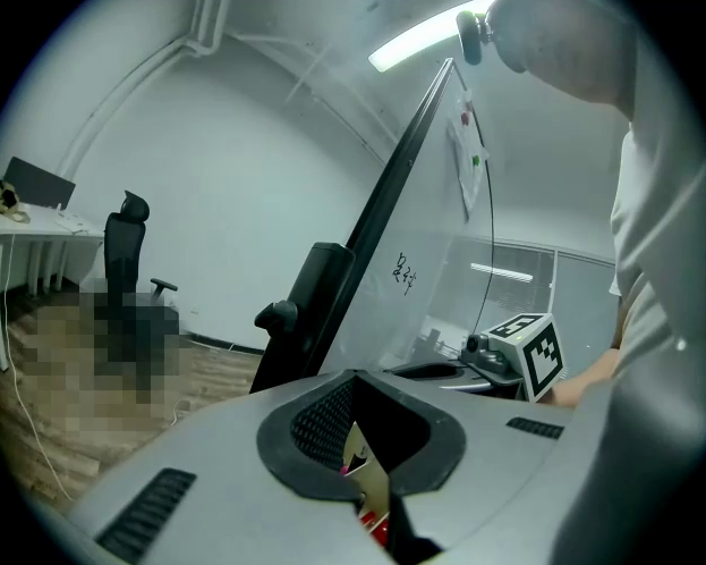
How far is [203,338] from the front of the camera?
4.974 ft

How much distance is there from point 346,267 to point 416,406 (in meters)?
0.080

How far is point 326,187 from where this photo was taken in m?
2.068

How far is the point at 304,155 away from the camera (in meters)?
1.791

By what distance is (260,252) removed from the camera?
174.2 centimetres

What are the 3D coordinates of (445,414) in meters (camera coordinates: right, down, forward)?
(0.035, 0.049, 0.049)

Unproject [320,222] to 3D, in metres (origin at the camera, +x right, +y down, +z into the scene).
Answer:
(-0.421, -0.769, 2.114)

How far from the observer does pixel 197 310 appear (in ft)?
4.676

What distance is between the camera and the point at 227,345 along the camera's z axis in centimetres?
168.4

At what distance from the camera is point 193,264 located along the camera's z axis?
1.331 metres

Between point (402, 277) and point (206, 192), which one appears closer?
point (402, 277)

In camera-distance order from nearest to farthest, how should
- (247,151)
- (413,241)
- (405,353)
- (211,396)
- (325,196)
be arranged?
(413,241), (405,353), (211,396), (247,151), (325,196)

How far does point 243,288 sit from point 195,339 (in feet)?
2.751

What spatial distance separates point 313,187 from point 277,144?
2.208ft

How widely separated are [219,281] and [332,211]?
63.61 inches

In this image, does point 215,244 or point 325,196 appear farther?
point 325,196

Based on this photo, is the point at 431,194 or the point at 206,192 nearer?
the point at 431,194

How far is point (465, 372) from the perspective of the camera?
0.485 ft

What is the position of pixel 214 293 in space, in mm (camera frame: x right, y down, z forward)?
(-1468, 106, 1519)

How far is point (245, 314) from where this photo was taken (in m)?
1.770

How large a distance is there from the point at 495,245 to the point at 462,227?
6.188 ft

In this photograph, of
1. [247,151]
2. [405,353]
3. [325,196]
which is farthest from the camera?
[325,196]

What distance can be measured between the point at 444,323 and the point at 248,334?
84.66 inches
